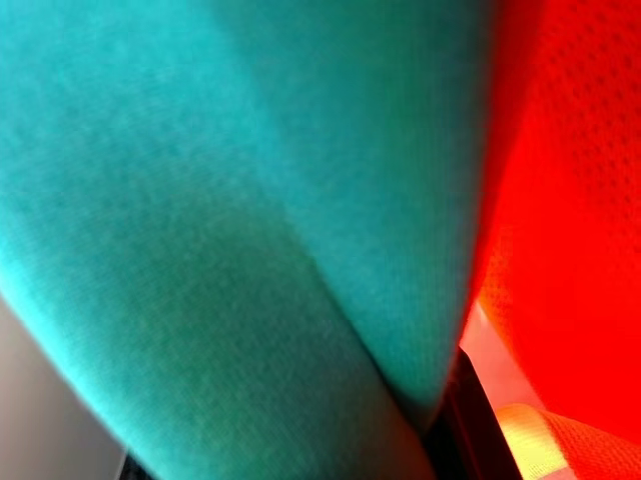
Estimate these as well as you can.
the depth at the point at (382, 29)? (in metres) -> 0.05 m
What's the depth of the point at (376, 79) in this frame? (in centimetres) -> 5 cm
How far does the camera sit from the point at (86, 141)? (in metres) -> 0.05 m
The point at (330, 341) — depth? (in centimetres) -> 5 cm
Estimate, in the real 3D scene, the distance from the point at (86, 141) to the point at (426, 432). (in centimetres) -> 6 cm
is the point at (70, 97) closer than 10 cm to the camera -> Yes
